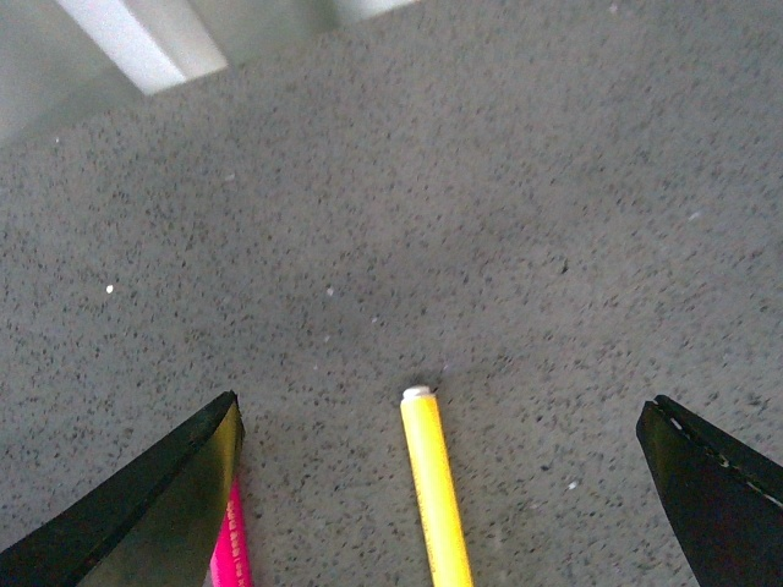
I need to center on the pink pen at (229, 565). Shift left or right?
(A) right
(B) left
B
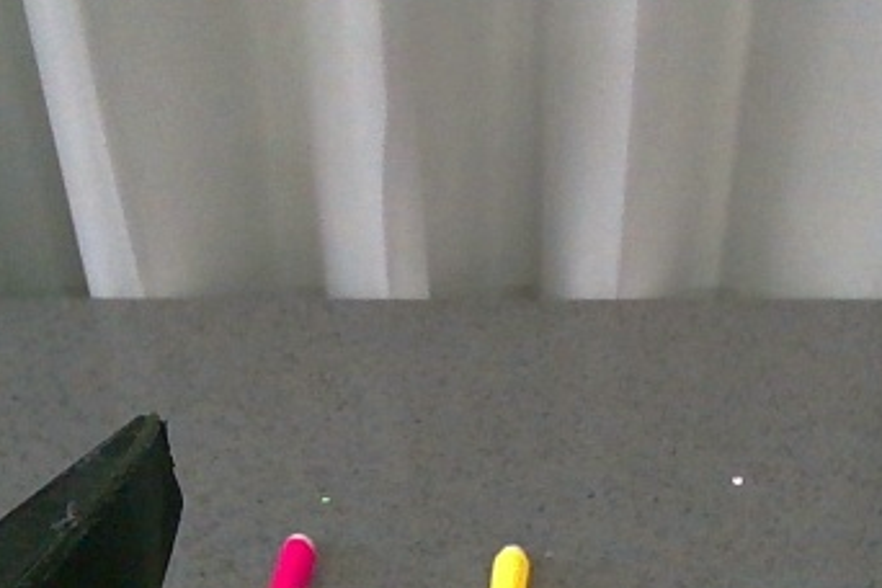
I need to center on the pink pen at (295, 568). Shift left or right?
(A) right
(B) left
B
